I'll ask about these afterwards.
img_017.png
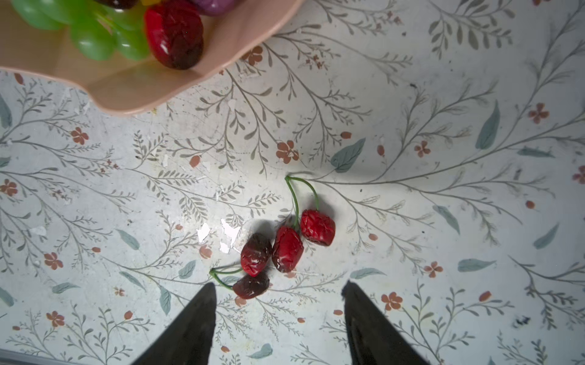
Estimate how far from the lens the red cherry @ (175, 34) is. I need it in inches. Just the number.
4.0

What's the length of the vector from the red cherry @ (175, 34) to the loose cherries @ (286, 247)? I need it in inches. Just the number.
5.7

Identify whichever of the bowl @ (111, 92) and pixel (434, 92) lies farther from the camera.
pixel (434, 92)

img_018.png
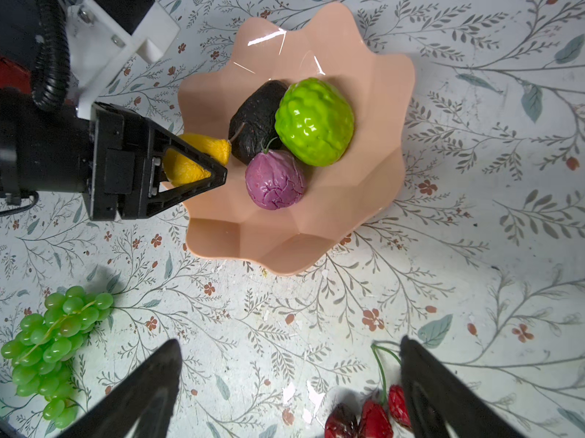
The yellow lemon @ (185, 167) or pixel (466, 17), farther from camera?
pixel (466, 17)

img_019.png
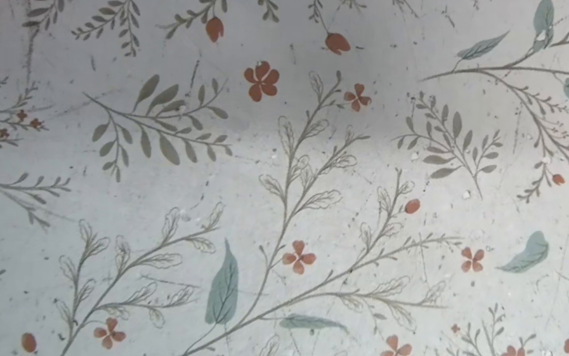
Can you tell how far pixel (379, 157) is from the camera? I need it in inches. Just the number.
8.0

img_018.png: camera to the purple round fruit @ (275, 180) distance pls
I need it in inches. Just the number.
8.8

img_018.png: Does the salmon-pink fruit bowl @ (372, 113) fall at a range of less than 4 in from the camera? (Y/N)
N.

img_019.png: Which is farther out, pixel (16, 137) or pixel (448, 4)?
pixel (16, 137)

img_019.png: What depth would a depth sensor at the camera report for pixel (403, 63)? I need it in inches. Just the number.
7.8

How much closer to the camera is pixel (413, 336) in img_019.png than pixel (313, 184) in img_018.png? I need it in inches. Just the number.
2.4

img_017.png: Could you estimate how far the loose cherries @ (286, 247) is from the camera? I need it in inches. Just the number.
6.4

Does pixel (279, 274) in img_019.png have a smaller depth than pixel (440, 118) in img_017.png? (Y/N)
N.

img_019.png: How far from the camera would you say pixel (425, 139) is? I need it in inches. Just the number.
7.8

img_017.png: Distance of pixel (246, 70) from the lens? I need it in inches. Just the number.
6.3

